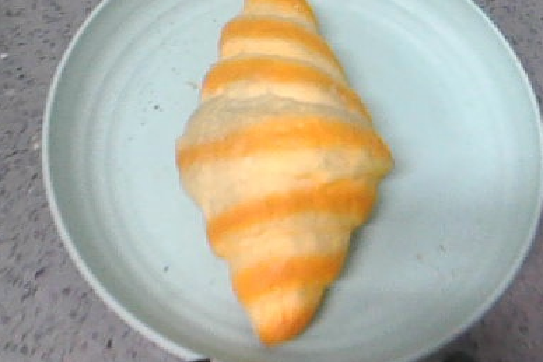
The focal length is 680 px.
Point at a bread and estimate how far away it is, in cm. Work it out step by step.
Pixel: (279, 158)
Edge pixels: (194, 201), (368, 111)
Apparent span = sqrt((368 - 194)^2 + (201 - 111)^2) = 196 px
True span ≈ 7.7 cm
Depth = focal length * true span / apparent span = 680 * 7.7 / 196 = 26.7 cm
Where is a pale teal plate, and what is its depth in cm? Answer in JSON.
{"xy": [466, 153], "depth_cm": 30.6}
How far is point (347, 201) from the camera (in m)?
0.256
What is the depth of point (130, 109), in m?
0.296
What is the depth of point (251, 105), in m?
0.259
